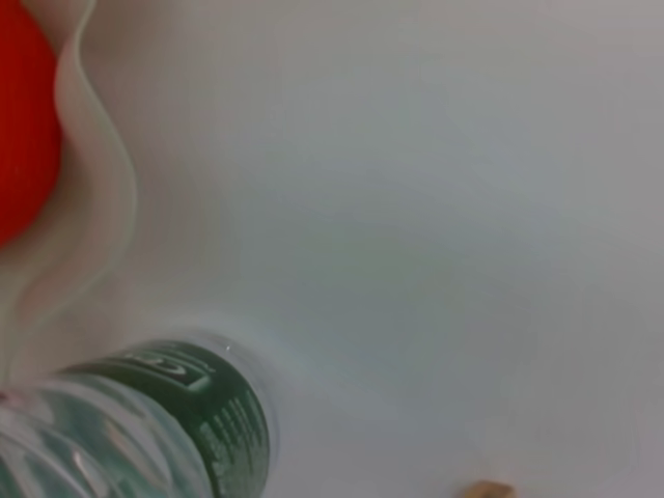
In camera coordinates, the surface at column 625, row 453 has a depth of 0.19 m.
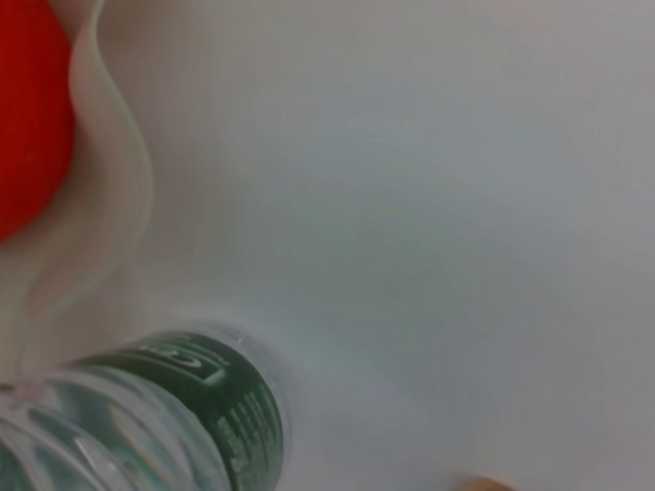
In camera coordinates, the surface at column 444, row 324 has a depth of 0.19 m.
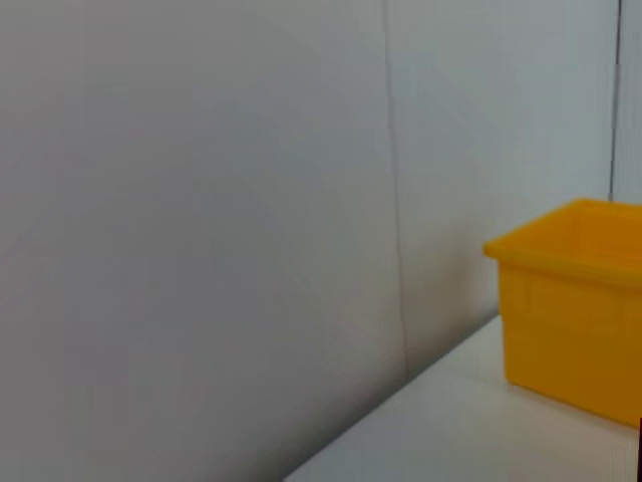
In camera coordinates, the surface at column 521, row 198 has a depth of 0.62 m.
